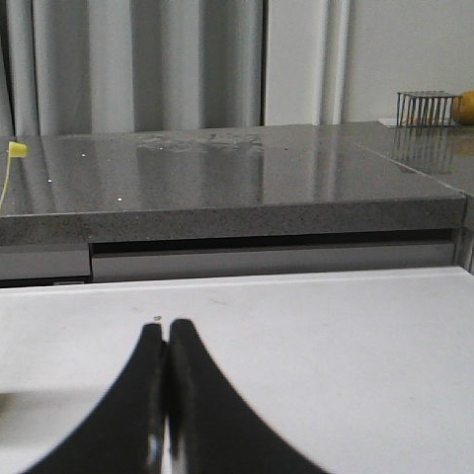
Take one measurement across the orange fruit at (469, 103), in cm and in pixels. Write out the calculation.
True size ≈ 7.0 cm
Opposite edges: (469, 91), (469, 124)
Apparent size = 124 − 91 = 33 px
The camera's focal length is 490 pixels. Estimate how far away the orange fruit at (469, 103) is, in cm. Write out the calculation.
Distance from the camera = focal length × true size / apparent size = 490 × 7.0 / 33 = 103.9 cm
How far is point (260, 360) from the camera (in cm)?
45.0
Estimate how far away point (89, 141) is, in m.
1.050
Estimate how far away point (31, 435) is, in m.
0.375
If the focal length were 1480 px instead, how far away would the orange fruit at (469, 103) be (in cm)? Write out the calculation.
Distance from the camera = focal length × true size / apparent size = 1480 × 7.0 / 33 = 313.9 cm
